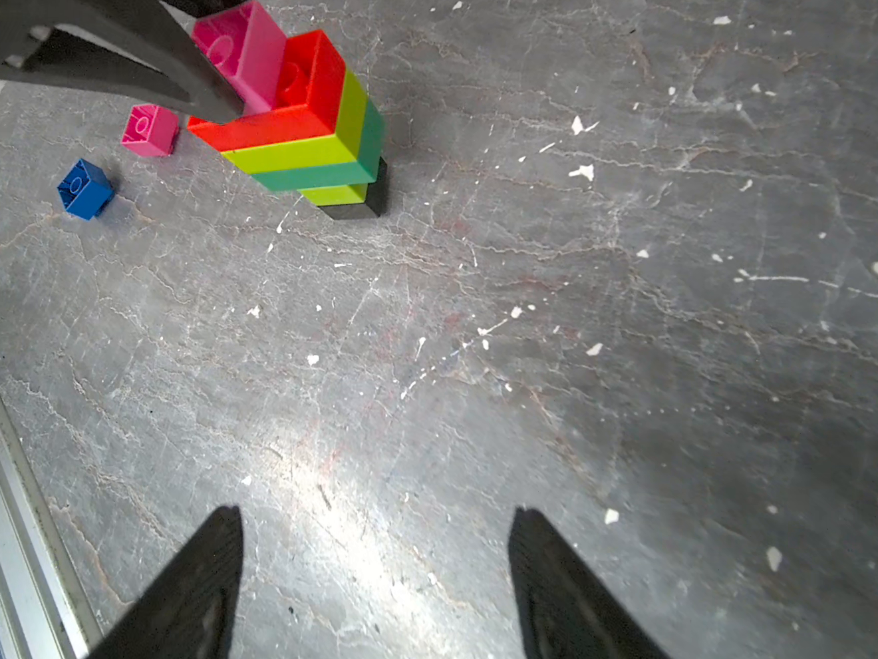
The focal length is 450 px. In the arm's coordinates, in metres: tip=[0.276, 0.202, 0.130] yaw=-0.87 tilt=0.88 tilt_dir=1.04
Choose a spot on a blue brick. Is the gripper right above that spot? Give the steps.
Blue brick: pixel (83, 189)
Where the gripper would land: (489, 486)
Gap right in the picture ~ -0.297 m
Gap up in the picture ~ 0.191 m
Picture right, in the arm's axes = (cos(yaw), sin(yaw)) = (cos(-0.87), sin(-0.87)) = (0.645, -0.764)
Picture up, in the arm's axes = (-sin(yaw), cos(yaw)) = (0.764, 0.645)
Move = gap right * picture right + gap up * picture up = -0.297 * (0.645, -0.764) + 0.191 * (0.764, 0.645) = (-0.046, 0.350) m
New position = tip + move = (0.276, 0.202) + (-0.046, 0.350) = (0.230, 0.552) m
Length of the move = sqrt((-0.046)**2 + 0.350**2) = 0.353 m
Lined up (within 0.02 m)? 0.353 >= 0.02, so no
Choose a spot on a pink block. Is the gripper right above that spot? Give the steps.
Pink block: pixel (239, 36)
Where the gripper would land: (489, 486)
Gap right in the picture ~ -0.058 m
Gap up in the picture ~ 0.147 m
Picture right, in the arm's axes = (cos(yaw), sin(yaw)) = (cos(-0.87), sin(-0.87)) = (0.645, -0.764)
Picture up, in the arm's axes = (-sin(yaw), cos(yaw)) = (0.764, 0.645)
Move = gap right * picture right + gap up * picture up = -0.058 * (0.645, -0.764) + 0.147 * (0.764, 0.645) = (0.075, 0.139) m
New position = tip + move = (0.276, 0.202) + (0.075, 0.139) = (0.351, 0.341) m
Length of the move = sqrt(0.075**2 + 0.139**2) = 0.158 m
Lined up (within 0.02 m)? 0.158 >= 0.02, so no
